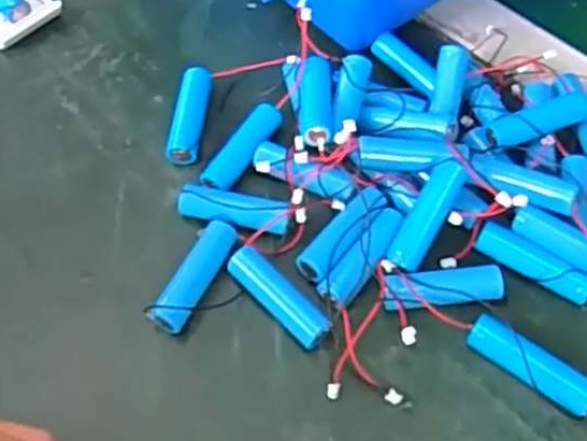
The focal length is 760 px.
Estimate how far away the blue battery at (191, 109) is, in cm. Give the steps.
Edge pixels: (200, 66), (179, 166)
True size ≈ 4.9 cm
Apparent size = sqrt((200 - 179)^2 + (166 - 66)^2) = 102 px
Distance from the camera = focal length * true size / apparent size = 760 * 4.9 / 102 = 36.5 cm
